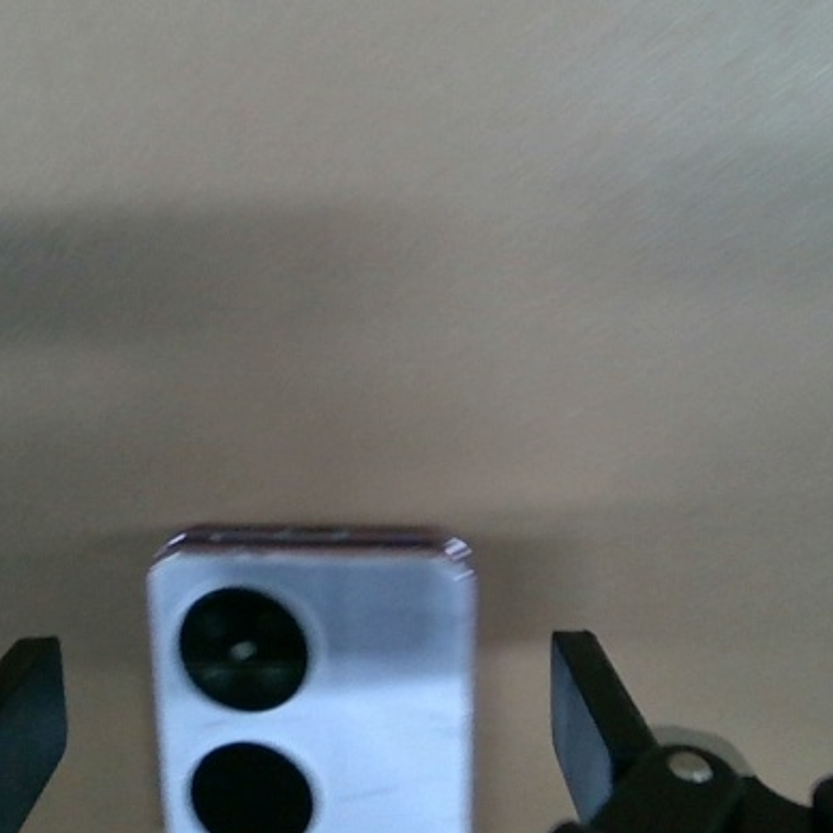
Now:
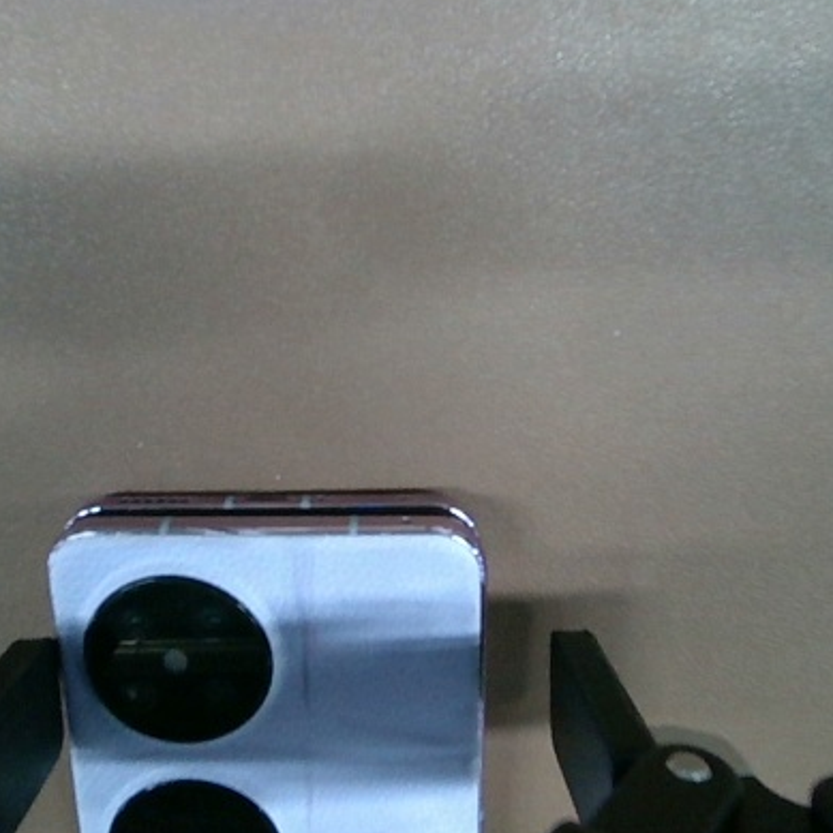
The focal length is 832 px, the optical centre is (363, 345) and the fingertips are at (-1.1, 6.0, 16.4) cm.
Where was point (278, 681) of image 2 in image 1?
[316, 668]
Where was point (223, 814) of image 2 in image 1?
[273, 769]
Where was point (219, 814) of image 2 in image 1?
[270, 769]
